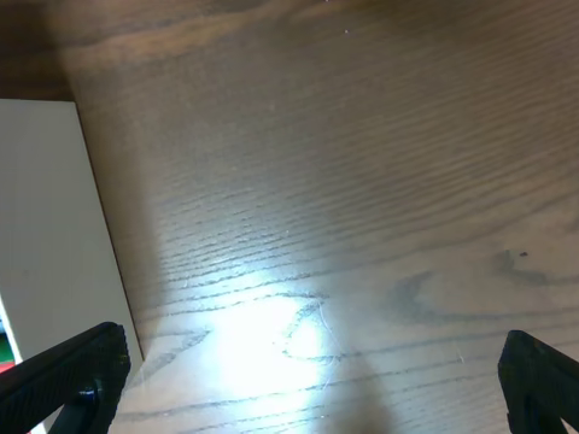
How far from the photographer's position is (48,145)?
0.216m

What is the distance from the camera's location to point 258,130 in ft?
0.816

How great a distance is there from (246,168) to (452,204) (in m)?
0.139

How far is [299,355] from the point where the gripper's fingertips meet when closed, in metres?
0.204

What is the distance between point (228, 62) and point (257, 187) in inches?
3.11

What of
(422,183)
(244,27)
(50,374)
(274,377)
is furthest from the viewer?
(274,377)

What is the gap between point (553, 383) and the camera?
7.2 centimetres

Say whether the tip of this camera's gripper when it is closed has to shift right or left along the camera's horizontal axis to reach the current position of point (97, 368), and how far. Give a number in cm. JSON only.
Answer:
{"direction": "left", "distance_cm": 4.5}

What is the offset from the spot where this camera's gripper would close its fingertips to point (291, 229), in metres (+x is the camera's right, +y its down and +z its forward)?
(-0.003, -0.026, 0.170)

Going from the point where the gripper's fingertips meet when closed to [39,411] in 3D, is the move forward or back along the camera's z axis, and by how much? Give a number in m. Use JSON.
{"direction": "back", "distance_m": 0.026}

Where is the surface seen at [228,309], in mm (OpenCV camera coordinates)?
(-43, 65, 280)

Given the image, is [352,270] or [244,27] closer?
[244,27]

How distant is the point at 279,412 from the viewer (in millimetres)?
300

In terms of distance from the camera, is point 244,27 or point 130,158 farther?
point 130,158

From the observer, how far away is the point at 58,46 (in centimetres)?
23.9

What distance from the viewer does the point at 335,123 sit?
0.246m

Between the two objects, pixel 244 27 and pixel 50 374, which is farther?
pixel 244 27

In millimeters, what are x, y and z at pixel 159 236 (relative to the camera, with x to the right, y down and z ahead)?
(-87, 13, 268)

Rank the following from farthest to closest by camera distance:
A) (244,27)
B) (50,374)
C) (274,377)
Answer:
1. (274,377)
2. (244,27)
3. (50,374)

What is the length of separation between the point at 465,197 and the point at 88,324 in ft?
0.806

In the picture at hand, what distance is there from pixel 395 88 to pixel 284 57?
71 millimetres

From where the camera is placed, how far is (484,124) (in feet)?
0.800

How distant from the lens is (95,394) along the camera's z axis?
0.086m

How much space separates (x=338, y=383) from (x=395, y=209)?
14.0cm

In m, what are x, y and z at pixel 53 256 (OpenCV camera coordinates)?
(-0.122, 0.020, 0.207)

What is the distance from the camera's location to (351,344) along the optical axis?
28.5 cm

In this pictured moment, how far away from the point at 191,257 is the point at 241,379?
0.332 feet
